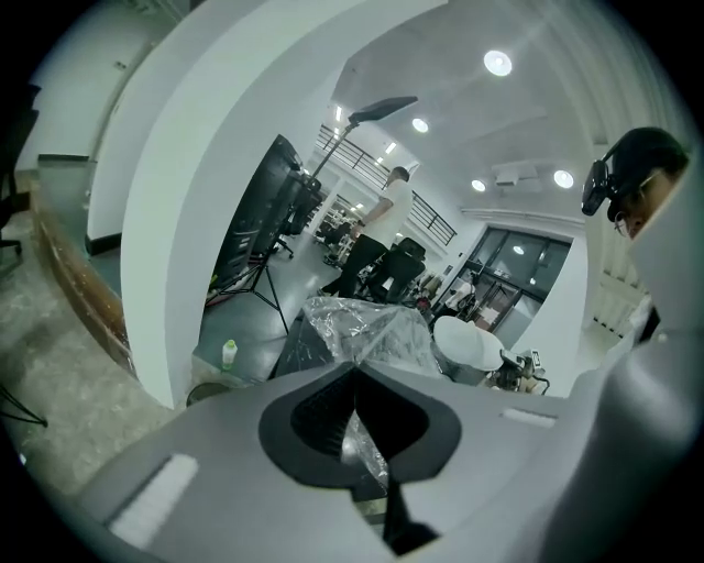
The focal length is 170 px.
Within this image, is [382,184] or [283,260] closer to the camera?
[283,260]

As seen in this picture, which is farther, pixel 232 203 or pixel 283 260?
pixel 283 260

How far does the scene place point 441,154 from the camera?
4.48 m

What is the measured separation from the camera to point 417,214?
5.96 m

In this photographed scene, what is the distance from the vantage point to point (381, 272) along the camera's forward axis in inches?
80.46

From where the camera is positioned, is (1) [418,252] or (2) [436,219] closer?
(1) [418,252]

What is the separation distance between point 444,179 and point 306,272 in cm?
652.9

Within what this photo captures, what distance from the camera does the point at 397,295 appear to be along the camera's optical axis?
202.9 cm

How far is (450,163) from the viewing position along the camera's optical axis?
4565mm

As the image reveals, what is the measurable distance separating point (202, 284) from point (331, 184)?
6143 millimetres

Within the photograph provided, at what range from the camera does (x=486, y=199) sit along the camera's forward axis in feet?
15.56

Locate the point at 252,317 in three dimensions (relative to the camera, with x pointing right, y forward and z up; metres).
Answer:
(-0.692, 1.035, -0.250)

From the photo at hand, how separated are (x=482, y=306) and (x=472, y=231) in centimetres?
300.8

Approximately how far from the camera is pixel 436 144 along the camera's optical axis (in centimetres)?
423.7

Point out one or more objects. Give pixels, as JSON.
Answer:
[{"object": "bag", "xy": [367, 330]}]

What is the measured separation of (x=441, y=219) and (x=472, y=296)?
14.892 feet

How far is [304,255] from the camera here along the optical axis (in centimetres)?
303.6

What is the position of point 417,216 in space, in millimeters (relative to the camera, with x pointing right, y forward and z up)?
(2526, 5966, 2539)
